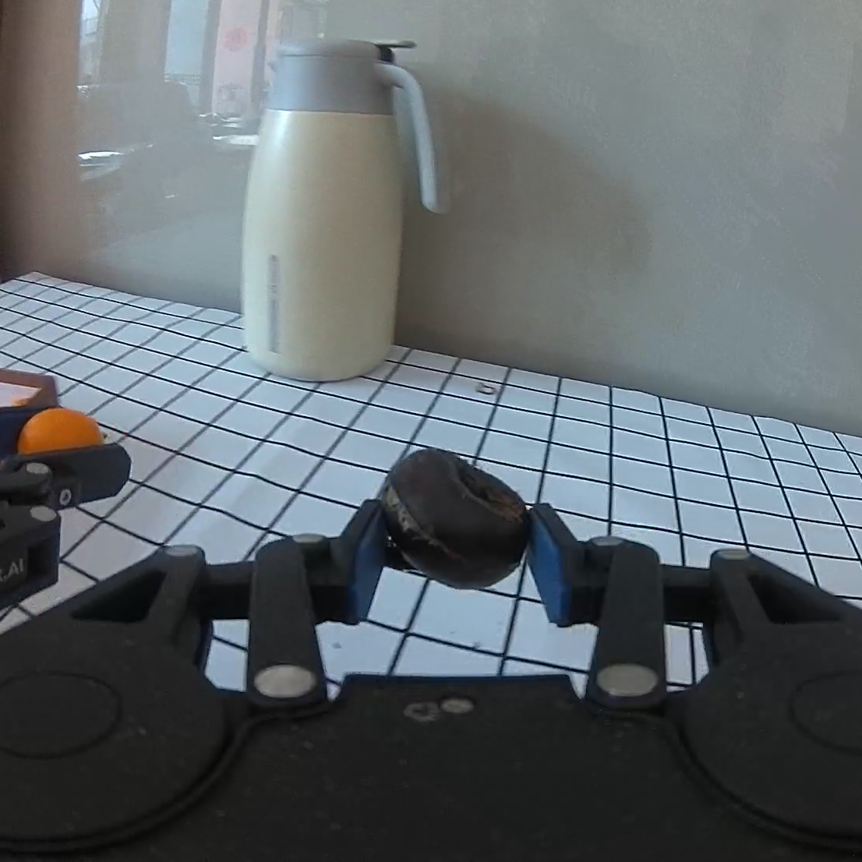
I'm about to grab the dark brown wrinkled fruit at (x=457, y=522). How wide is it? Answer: ~3.6 cm.
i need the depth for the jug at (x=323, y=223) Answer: ~41.3 cm.
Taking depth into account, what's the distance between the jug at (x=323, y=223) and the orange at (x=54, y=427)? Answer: ~28.7 cm.
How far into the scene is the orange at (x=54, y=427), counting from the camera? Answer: ~16.1 cm.
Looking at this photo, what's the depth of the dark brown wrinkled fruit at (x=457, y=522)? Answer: ~12.6 cm.
